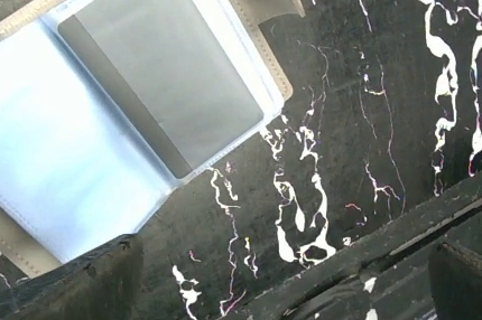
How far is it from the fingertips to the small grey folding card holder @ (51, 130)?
The distance separating the small grey folding card holder from the fingertips is 0.115 m.
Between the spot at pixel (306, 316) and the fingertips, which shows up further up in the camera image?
The fingertips are further up in the camera image.
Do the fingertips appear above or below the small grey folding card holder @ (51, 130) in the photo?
In the photo, the fingertips are below the small grey folding card holder @ (51, 130).
